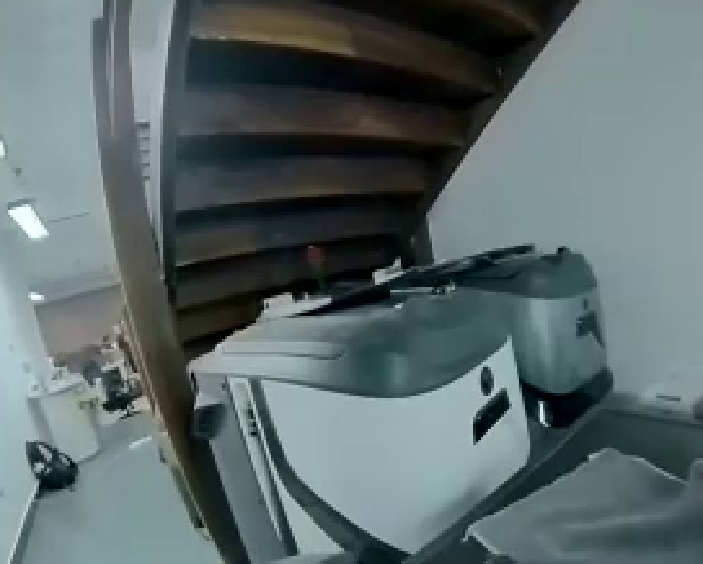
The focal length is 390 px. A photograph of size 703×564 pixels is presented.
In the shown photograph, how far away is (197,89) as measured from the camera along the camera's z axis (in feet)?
3.610

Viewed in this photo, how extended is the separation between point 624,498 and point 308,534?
21.47 inches

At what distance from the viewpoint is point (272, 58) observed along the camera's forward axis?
3.513 feet

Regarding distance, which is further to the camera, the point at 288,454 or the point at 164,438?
the point at 164,438

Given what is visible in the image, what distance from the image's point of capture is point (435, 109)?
5.213 ft

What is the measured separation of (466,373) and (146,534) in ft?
8.008

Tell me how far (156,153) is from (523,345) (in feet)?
4.004

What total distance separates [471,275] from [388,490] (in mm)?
774

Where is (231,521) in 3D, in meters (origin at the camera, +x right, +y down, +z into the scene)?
(-0.553, 0.989, 1.466)

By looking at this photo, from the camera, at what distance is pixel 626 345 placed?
1.238 metres

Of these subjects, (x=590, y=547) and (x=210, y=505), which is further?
(x=210, y=505)

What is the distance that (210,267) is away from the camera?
1.738 meters

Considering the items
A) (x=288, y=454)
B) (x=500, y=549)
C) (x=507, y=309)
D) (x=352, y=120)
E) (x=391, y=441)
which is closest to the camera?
(x=500, y=549)

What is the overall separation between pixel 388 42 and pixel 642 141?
0.891 m

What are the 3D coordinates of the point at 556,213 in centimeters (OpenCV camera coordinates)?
(79.1, -29.7, 142.0)

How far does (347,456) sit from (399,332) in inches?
8.23

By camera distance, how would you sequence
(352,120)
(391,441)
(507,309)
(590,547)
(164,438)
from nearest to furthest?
(590,547) → (391,441) → (507,309) → (352,120) → (164,438)

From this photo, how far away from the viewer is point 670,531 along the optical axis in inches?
9.65

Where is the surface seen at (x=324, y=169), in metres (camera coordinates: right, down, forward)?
(-0.111, -0.444, 1.580)

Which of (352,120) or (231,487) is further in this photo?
(352,120)

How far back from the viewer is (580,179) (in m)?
1.320

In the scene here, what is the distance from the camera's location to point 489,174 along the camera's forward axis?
1657 millimetres

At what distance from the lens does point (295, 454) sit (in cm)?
61.9
